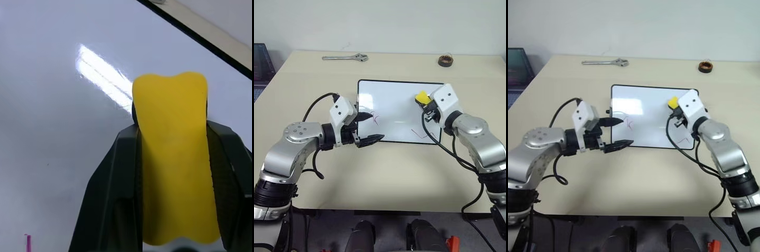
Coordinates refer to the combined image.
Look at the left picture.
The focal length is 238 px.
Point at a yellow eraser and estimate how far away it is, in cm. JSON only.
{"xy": [172, 157], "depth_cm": 8.8}
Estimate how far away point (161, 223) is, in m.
0.082
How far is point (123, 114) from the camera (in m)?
0.129
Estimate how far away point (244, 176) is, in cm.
6.5
